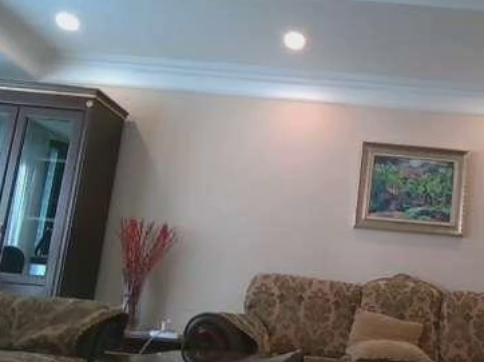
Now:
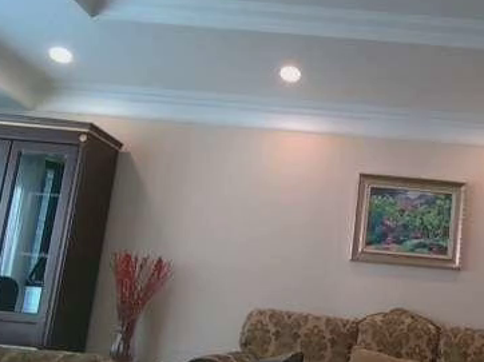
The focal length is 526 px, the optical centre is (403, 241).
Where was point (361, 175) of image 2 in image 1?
[365, 144]
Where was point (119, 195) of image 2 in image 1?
[125, 163]
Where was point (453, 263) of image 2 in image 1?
[456, 230]
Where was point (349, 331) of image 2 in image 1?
[353, 295]
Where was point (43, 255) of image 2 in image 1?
[50, 220]
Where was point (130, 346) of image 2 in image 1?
[136, 310]
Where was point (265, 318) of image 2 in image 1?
[269, 282]
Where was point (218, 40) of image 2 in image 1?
[224, 3]
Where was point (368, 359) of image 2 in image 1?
[371, 321]
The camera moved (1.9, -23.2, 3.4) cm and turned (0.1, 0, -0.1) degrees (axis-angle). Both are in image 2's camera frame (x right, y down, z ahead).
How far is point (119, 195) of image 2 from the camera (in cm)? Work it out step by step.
Match in image 1: (125, 163)
Lens distortion: small
Corrected for the turn = (125, 163) rotated by (-0.1, 0, 0.1) degrees = (125, 163)
Parallax in y = 163 - 195 = -32 px
Pixels from centre = 163 - 241 = -78 px
Depth = (focal length * move down - pixels from centre * move ahead) / parallax = (526 * (-23.2) - (-78) * 3.4) / (-32) = (-12203.2 - (-265.2)) / (-32) = -11938 / (-32) = 373.1 cm
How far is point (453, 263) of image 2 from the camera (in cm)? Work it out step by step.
Match in image 1: (456, 230)
Lens distortion: small
Corrected for the turn = (456, 230) rotated by (-0.1, 0, 0.1) degrees = (456, 231)
Parallax in y = 231 - 263 = -32 px
Pixels from centre = 231 - 241 = -10 px
Depth = (focal length * move down - pixels from centre * move ahead) / parallax = (526 * (-23.2) - (-10) * 3.4) / (-32) = (-12203.2 - (-34)) / (-32) = -12169.2 / (-32) = 380.3 cm
